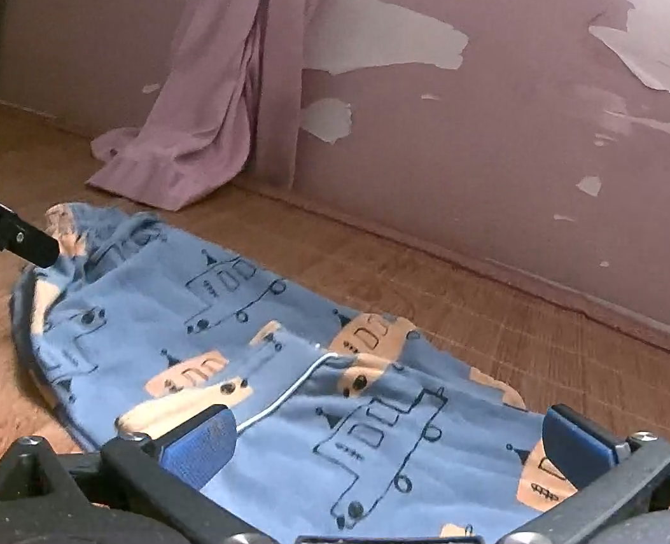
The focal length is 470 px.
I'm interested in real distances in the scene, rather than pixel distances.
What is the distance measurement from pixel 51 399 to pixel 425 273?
35.8cm

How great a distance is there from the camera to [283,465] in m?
0.197

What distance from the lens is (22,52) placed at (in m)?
0.879

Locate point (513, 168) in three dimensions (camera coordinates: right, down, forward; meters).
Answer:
(0.212, -0.127, 0.538)

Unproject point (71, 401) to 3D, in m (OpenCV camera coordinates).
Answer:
(-0.129, 0.060, 0.200)

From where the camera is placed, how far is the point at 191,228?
1.457ft

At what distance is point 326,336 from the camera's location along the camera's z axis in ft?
1.005

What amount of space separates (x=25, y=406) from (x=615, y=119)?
60.5 cm

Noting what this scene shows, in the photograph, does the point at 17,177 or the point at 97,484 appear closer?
the point at 97,484

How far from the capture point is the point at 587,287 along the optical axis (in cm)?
52.9

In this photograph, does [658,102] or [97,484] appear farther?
[658,102]

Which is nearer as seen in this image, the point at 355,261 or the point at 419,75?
the point at 355,261

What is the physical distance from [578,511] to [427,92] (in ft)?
1.865

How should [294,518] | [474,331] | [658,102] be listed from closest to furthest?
1. [294,518]
2. [474,331]
3. [658,102]

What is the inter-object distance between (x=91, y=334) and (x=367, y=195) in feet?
1.445

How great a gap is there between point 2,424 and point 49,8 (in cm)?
104.7

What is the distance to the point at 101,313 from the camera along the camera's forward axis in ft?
0.854

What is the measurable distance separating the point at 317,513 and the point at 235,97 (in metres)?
0.503

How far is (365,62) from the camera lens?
580 mm

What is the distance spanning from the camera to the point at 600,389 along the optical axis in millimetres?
332

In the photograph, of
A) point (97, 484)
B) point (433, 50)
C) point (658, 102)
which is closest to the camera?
point (97, 484)

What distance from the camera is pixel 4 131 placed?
25.30 inches

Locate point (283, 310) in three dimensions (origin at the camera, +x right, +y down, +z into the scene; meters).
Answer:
(-0.034, 0.025, 0.312)
